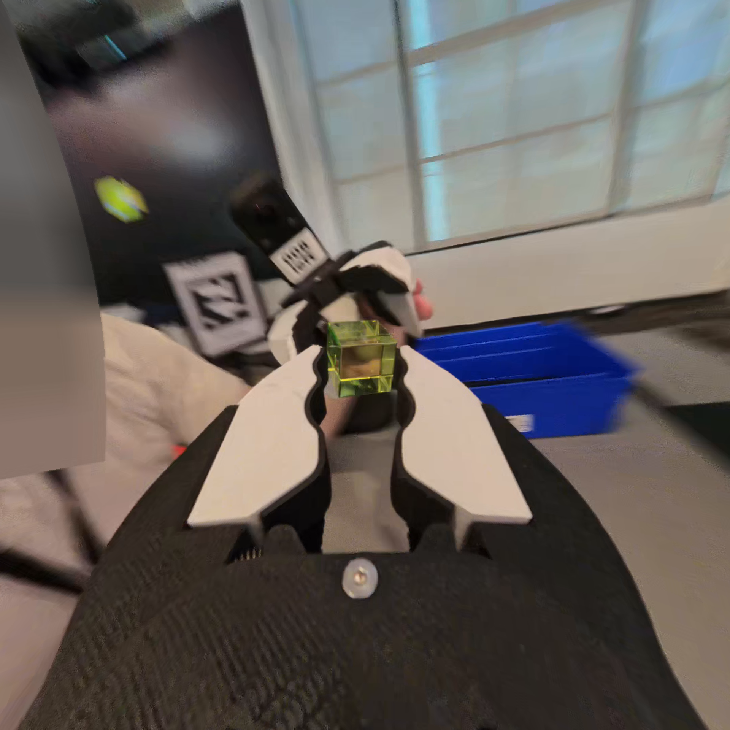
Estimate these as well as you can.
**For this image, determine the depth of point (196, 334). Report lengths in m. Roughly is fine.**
It's about 0.9 m away.

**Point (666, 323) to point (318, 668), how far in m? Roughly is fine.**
Roughly 3.2 m.

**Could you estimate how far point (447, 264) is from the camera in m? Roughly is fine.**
Around 2.7 m.

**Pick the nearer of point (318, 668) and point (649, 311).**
Point (318, 668) is closer to the camera.

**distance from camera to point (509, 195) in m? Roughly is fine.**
Estimated at 2.5 m.

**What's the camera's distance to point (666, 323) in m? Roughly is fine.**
Looks like 2.3 m.

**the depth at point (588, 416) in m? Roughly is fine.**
I'd say 0.4 m.

